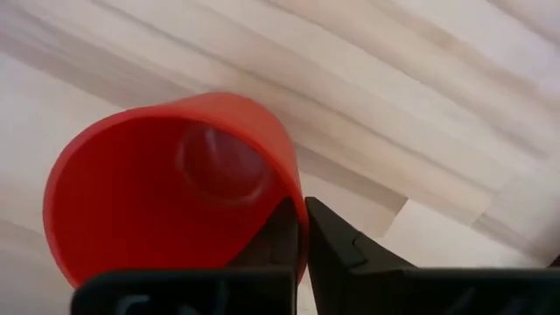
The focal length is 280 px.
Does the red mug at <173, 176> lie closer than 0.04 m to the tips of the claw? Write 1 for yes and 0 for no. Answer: 0
